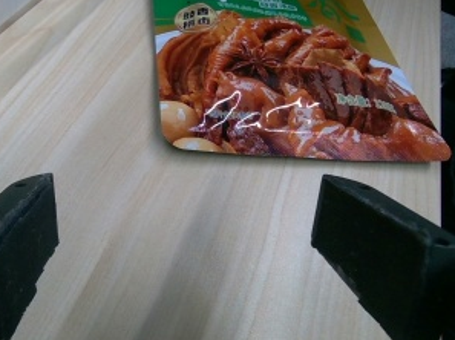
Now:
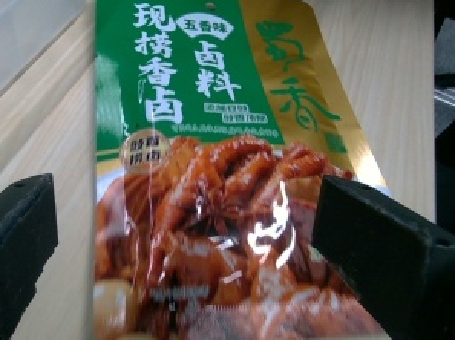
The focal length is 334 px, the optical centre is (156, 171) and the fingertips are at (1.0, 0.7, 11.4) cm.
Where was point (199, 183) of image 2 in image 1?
[243, 42]
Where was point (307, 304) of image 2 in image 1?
[334, 135]
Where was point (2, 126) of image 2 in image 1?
out of view
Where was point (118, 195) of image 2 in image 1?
[175, 47]
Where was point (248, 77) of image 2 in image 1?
out of view
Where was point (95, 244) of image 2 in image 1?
[158, 77]
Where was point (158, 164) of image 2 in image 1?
[208, 26]
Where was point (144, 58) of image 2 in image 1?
out of view
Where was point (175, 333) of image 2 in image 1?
[227, 140]
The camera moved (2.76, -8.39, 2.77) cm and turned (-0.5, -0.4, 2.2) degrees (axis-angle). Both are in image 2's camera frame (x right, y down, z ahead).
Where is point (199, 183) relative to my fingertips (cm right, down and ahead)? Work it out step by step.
Match in image 1: (243, 42)
Lens distortion: small
With the camera's turn undone = (243, 42) rotated by (0.5, 0.4, -2.2) degrees = (241, 35)
Disparity in y = 35 - 183 = -148 px
Pixels from centre = 35 - 171 = -136 px
Depth = (focal length * move down - pixels from centre * move ahead) / disparity = (334 * (-8.39) - (-136) * 2.77) / (-148) = (-2802.26 - (-376.72)) / (-148) = -2425.54 / (-148) = 16.4 cm
Right of the camera = (x - centre x) * depth / focal length = (199 - 156) * 16.4 / 334 = 2.1 cm
Down from the camera = (y - centre y) * depth / focal length = (183 - 171) * 16.4 / 334 = 0.6 cm
Offset = (right, down, depth) - fingertips = (2.1, 0.6, 16.4) - (1.0, 0.7, 11.4) = (1.1, -0.1, 5.0) cm
Between the fingers? no
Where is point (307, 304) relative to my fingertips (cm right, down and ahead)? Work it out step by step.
Match in image 1: (334, 135)
Lens distortion: small
With the camera's turn undone = (334, 135) rotated by (0.5, 0.4, -2.2) degrees = (336, 125)
Disparity in y = 125 - 304 = -179 px
Pixels from centre = 125 - 171 = -46 px
Depth = (focal length * move down - pixels from centre * move ahead) / disparity = (334 * (-8.39) - (-46) * 2.77) / (-179) = (-2802.26 - (-127.42)) / (-179) = -2674.84 / (-179) = 14.9 cm
Right of the camera = (x - centre x) * depth / focal length = (307 - 156) * 14.9 / 334 = 6.7 cm
Down from the camera = (y - centre y) * depth / focal length = (304 - 171) * 14.9 / 334 = 5.9 cm
Offset = (right, down, depth) - fingertips = (6.7, 5.9, 14.9) - (1.0, 0.7, 11.4) = (5.7, 5.2, 3.5) cm
Between the fingers? no
